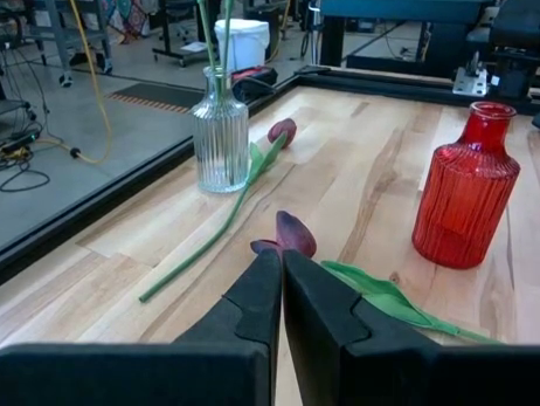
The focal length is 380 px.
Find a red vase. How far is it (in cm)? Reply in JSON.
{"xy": [472, 173], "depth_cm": 27.5}
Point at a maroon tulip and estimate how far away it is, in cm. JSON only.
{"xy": [296, 238], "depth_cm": 29.9}
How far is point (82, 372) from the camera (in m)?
0.035
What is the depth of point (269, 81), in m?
0.727
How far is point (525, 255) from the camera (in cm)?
32.3
